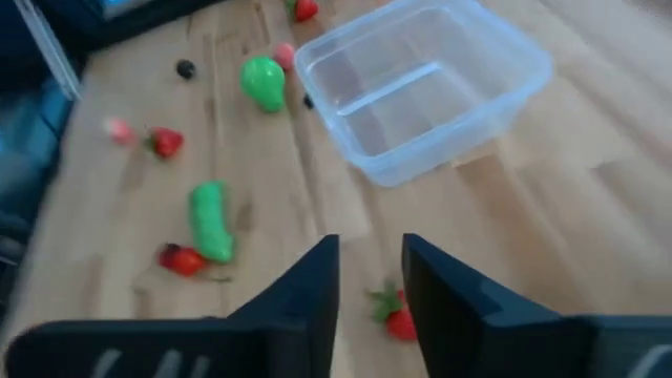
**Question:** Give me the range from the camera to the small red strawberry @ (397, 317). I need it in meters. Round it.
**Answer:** 0.24 meters

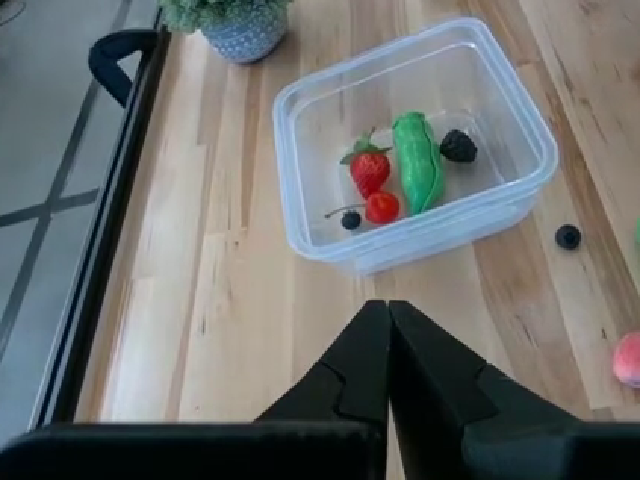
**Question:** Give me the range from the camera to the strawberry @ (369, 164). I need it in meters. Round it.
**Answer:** 0.37 meters

